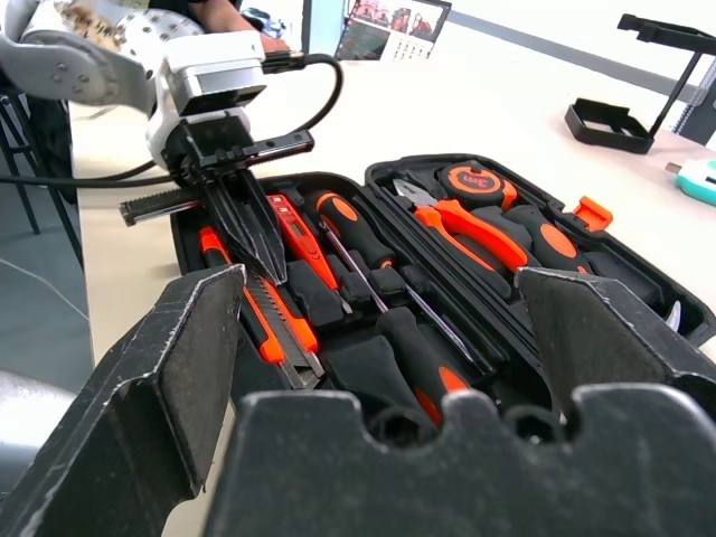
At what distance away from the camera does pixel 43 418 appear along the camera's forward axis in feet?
1.22

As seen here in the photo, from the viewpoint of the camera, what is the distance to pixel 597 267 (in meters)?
0.30

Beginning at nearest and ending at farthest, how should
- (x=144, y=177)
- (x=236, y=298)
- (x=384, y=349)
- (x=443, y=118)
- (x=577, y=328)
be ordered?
(x=577, y=328)
(x=236, y=298)
(x=384, y=349)
(x=144, y=177)
(x=443, y=118)

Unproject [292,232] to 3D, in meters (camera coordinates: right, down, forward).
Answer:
(-0.040, -0.022, 0.292)

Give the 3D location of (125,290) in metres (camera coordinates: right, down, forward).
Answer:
(-0.136, 0.015, 0.263)

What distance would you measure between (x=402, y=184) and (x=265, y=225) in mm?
142

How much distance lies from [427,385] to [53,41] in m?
0.29

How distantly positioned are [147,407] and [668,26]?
652mm

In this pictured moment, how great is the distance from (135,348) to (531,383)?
204 millimetres

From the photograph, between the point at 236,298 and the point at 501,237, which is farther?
the point at 501,237

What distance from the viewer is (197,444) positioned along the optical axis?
0.07 meters

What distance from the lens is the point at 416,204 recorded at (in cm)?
33.9

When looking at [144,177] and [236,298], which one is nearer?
[236,298]

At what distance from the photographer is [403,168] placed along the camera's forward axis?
383 millimetres

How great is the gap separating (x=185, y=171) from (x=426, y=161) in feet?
0.71

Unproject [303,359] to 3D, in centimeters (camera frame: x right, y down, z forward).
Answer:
(-2.4, 4.6, 21.4)

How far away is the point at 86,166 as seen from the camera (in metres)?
0.37

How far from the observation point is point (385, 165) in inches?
14.79

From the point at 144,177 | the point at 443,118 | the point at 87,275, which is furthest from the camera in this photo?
the point at 443,118

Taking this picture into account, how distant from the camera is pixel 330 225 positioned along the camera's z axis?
312mm

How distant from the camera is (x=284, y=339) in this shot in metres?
0.22

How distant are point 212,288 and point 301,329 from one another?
14.8 cm

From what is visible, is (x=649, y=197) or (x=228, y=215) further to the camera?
(x=649, y=197)
